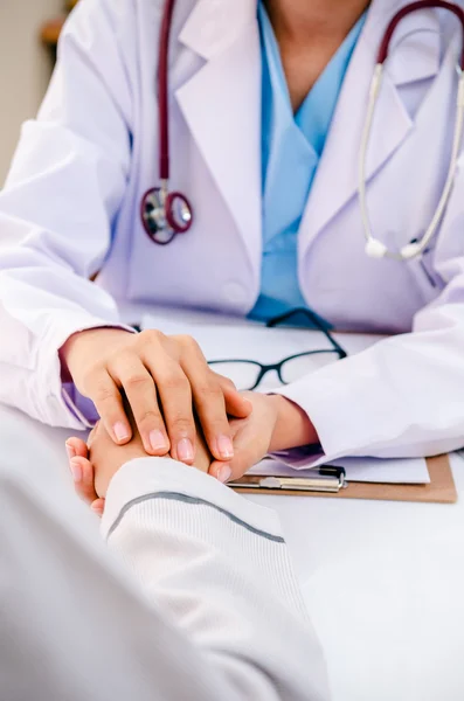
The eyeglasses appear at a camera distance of 110 cm.
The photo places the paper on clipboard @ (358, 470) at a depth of 93 cm.
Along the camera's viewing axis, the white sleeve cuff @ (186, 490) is 71 cm out.
